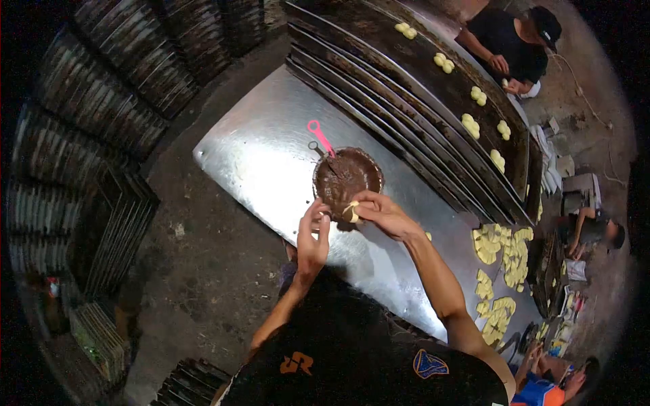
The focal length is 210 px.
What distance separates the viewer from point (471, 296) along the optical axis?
0.620 m

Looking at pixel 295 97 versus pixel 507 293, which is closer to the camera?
pixel 295 97

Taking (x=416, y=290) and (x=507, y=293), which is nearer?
(x=416, y=290)

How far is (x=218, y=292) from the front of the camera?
1241mm

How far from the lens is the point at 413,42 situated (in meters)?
0.460

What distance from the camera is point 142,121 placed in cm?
94.3

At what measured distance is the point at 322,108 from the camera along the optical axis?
0.592 metres

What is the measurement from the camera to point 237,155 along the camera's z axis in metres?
0.539

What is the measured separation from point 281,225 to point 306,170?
163mm

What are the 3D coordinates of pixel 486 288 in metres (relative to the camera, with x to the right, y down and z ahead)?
(0.665, 0.336, 0.626)

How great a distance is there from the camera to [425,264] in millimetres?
382

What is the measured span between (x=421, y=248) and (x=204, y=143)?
2.103 feet

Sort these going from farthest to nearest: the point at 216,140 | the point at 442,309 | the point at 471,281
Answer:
the point at 471,281 → the point at 216,140 → the point at 442,309

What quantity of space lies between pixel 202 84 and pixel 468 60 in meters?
1.821

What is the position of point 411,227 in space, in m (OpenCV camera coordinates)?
(0.172, 0.039, 0.398)

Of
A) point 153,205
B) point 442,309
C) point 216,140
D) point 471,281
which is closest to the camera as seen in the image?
point 442,309

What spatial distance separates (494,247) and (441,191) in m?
0.398

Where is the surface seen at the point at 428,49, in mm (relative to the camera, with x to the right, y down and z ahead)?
(326, -507, 463)

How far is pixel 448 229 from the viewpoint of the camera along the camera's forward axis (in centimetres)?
62.3

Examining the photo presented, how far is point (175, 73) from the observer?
101.6cm

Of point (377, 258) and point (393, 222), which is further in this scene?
point (377, 258)

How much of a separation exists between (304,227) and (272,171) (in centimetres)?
22.1

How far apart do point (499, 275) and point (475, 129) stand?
68.0cm
